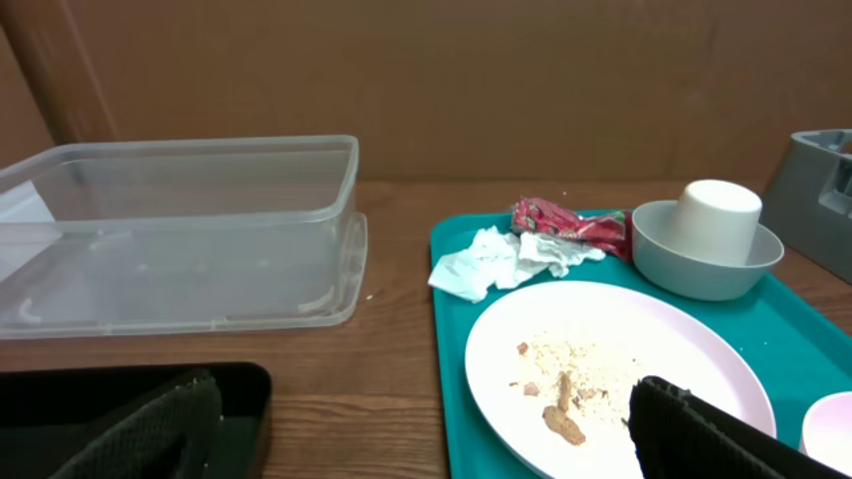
Best lateral move for the gripper to line up with the teal tray at (794, 346): right.
Taking the teal tray at (794, 346) as reference, the large round pinkish-white plate at (581, 308) appears on the left side in the photo.
Since the napkin at (503, 258) won't move, the teal tray at (794, 346) must go to the left in the image to meet it.
Vertical direction in the photo, the teal tray at (794, 346) to the napkin at (503, 258): up.
